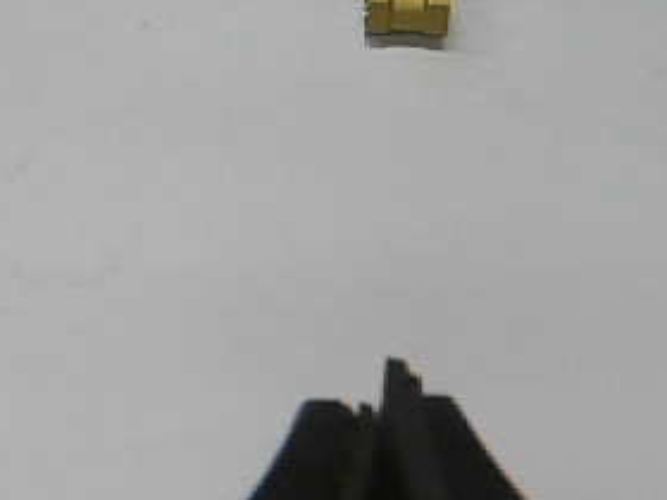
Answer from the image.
closer to camera: point (x=291, y=396) or point (x=508, y=115)?
point (x=291, y=396)
From the viewpoint of this shot, is point (x=220, y=365) under 60 cm away? (Y/N)
Y
Estimate the distance between the camera and point (x=318, y=367). Give it in cm.
about 37.6 cm
Camera distance of point (x=272, y=215) (cm)?
about 41.4 cm
What is the distance between the camera and point (x=391, y=320) (cm)?
about 38.8 cm
depth of point (x=36, y=344)
Give it in cm.
about 37.6 cm
